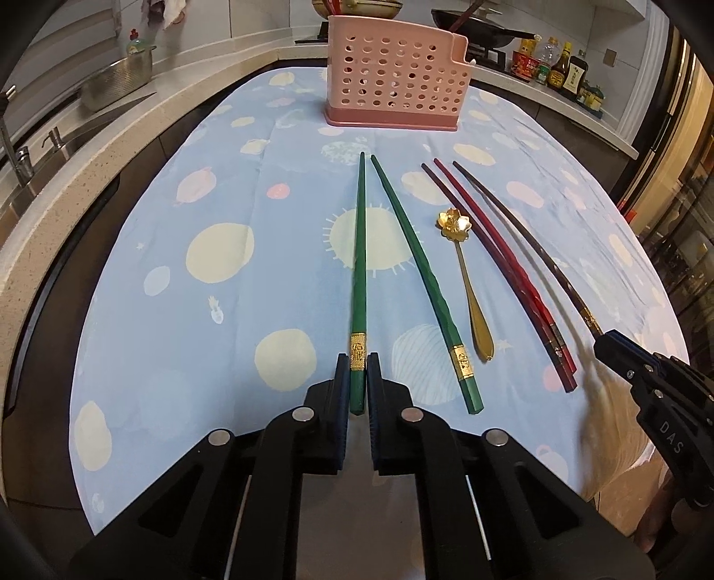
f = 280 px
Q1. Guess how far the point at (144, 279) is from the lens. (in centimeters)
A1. approx. 15.6 centimeters

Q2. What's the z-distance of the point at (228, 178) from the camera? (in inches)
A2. approx. 8.6 inches

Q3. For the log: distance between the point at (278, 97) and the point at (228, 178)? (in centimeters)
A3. approx. 24.7 centimeters

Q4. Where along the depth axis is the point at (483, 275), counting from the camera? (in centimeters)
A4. approx. 17.9 centimeters

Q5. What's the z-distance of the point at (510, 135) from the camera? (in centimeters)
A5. approx. 35.1 centimeters

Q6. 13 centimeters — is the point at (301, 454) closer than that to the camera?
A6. yes

